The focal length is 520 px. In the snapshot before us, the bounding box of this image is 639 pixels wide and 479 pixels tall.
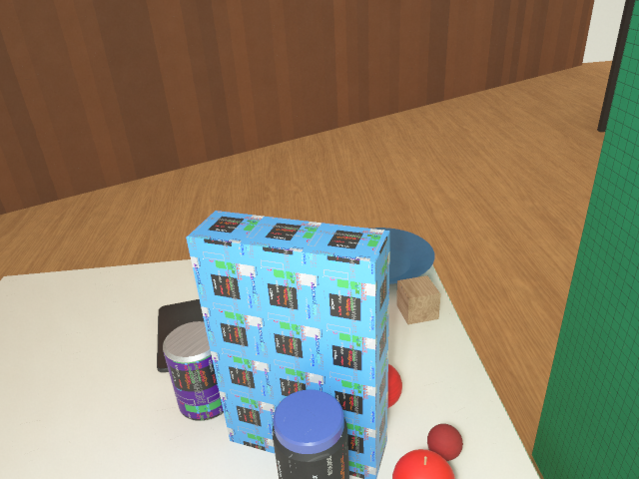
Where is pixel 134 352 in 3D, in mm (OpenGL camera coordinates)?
(-283, -173, -786)

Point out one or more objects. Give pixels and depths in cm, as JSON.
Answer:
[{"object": "box", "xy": [297, 322], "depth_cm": 49.7}, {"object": "can", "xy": [193, 372], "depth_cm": 61.8}, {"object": "jar", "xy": [311, 437], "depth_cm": 47.8}, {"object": "ball", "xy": [445, 441], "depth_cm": 58.0}]

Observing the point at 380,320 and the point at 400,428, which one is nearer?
the point at 380,320

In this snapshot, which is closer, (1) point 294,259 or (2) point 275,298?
(1) point 294,259

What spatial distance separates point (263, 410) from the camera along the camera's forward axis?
58.3 centimetres

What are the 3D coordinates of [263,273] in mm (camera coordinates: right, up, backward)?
(-53, -32, -481)

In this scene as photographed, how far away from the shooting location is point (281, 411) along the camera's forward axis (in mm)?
506

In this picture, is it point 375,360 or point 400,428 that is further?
point 400,428

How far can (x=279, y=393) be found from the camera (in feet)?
1.834

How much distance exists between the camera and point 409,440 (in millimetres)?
626

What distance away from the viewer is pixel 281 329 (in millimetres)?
509

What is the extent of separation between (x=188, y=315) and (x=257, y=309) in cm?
37.5

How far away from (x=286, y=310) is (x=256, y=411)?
164mm

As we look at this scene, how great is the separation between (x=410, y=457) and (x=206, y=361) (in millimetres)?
256

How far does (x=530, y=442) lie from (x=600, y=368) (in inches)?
19.88

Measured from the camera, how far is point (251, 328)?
523 millimetres

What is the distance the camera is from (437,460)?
535 mm

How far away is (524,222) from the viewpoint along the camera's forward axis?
251.7cm
